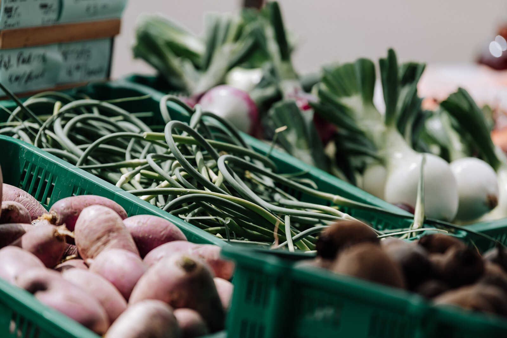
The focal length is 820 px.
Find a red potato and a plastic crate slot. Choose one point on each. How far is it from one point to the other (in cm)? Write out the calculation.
Red potato: at (182, 288), depth ~ 67.0 cm
Plastic crate slot: at (256, 291), depth ~ 64.1 cm
Offset across the image ~ 6.1 cm
Depth offset = 67.0 - 64.1 = 2.9 cm
Straight-line distance = sqrt(offset across the image**2 + depth offset**2) = sqrt(6.1**2 + 2.9**2) = 6.8 cm
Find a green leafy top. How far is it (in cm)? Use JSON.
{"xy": [472, 124], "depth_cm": 125.8}
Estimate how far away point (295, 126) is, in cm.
123.7
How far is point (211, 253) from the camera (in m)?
0.755
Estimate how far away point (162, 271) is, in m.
0.678
